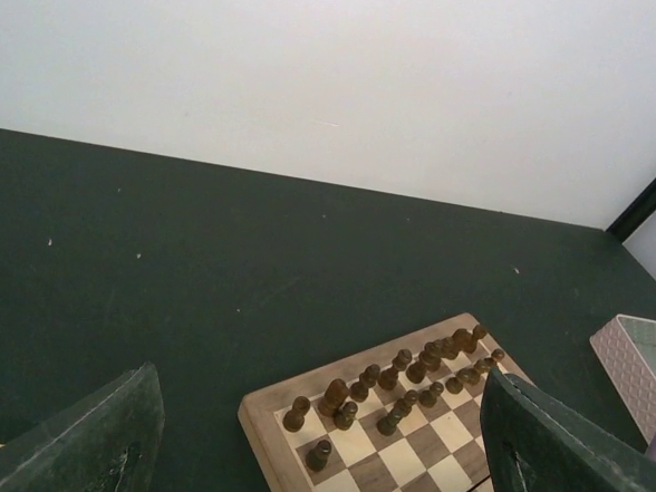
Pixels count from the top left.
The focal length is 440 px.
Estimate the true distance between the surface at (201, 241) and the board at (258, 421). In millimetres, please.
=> 232
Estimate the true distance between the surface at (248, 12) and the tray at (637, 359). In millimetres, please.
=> 615
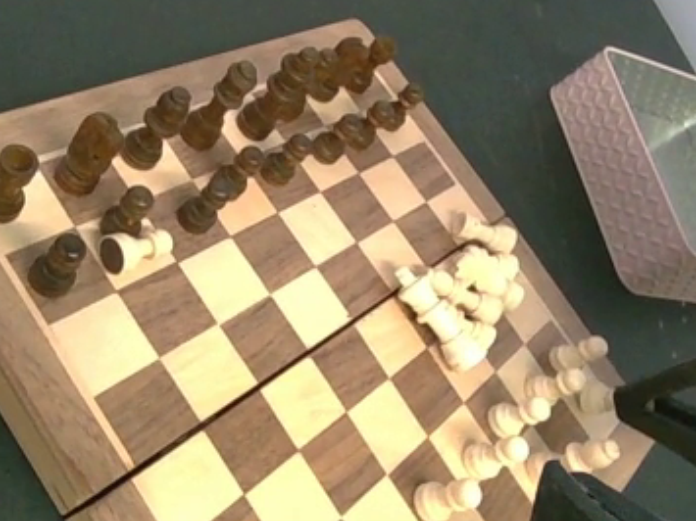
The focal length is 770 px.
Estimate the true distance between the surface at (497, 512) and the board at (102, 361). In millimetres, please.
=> 186
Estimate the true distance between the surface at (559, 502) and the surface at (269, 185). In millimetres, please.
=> 273
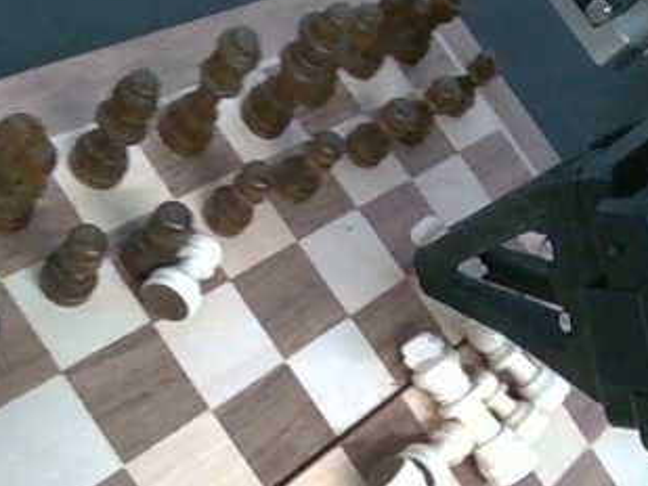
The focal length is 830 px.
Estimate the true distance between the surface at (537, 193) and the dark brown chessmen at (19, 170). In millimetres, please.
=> 129
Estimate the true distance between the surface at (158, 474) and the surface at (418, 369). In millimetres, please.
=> 93
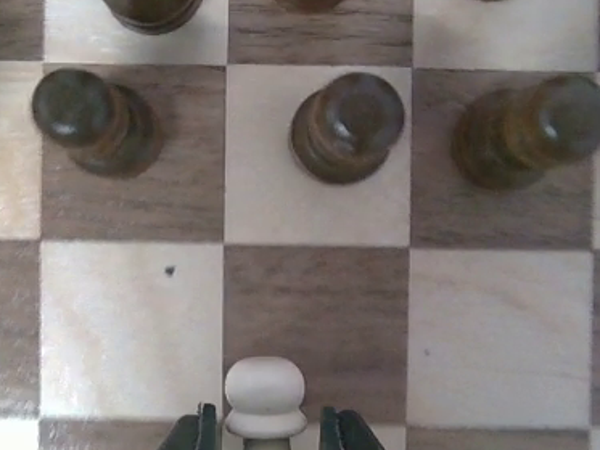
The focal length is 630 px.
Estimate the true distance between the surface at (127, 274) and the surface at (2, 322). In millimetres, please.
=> 23
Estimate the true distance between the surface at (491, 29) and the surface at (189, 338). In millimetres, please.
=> 71
